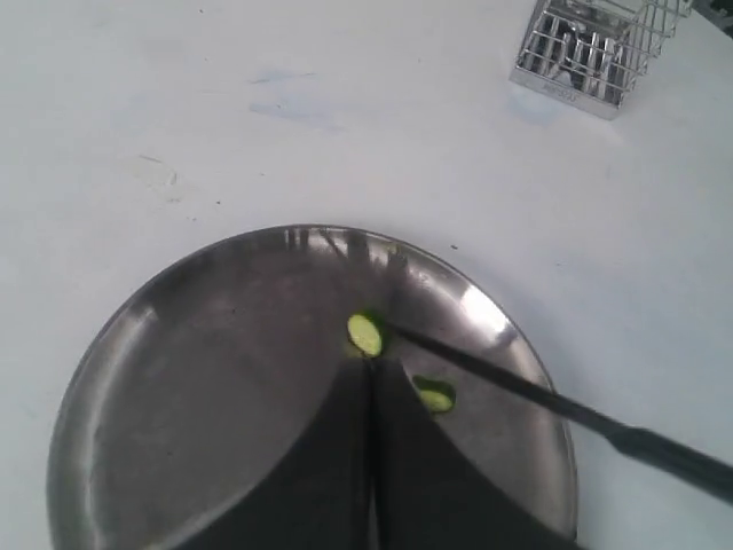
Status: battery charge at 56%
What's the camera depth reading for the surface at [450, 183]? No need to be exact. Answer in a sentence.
The camera depth at the surface at [450, 183] is 450 millimeters.

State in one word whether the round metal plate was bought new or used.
Unknown

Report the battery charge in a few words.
56%

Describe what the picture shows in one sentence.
A round metal plate with two small green pieces on it sits on a white surface, with a dark rod reaching in from the right, a dark gripper at the bottom and a metal wire holder at the top right.

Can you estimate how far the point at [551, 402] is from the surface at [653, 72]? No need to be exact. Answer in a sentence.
Taking depth into account, the surface at [653, 72] and the point at [551, 402] are 432 millimeters apart.

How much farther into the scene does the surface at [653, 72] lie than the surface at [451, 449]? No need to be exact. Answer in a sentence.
With the surface at [451, 449] set to zero depth, the surface at [653, 72] sits at 519 millimeters.

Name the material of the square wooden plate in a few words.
It's round and metal, not square wood.

